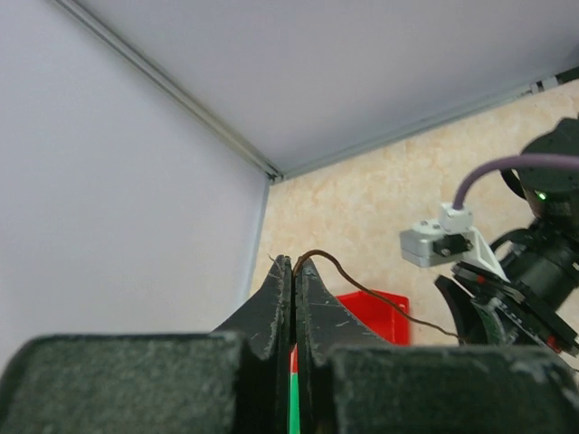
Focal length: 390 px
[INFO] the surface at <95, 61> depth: 75.4 cm
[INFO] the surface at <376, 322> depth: 66.3 cm
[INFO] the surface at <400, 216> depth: 73.7 cm
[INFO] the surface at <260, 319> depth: 8.7 cm
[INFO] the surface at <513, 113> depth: 68.5 cm
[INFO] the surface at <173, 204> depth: 82.3 cm
